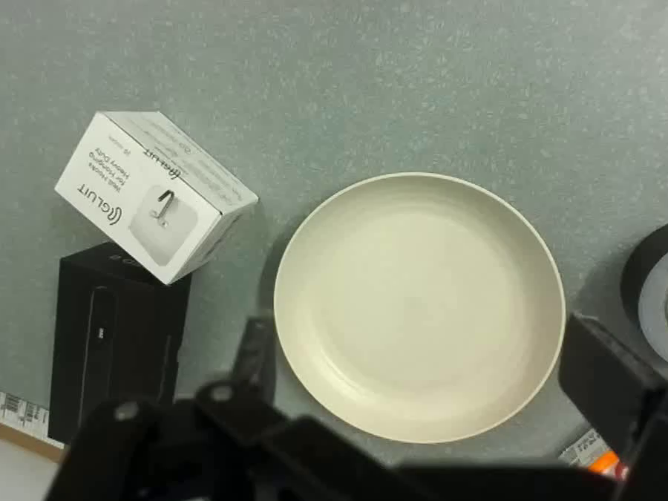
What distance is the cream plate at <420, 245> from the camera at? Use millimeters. 493 millimeters
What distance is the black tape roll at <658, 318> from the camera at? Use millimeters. 415 millimeters
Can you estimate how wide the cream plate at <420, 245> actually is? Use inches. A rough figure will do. 10 inches
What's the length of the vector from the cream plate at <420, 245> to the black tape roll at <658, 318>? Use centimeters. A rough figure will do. 19 centimeters
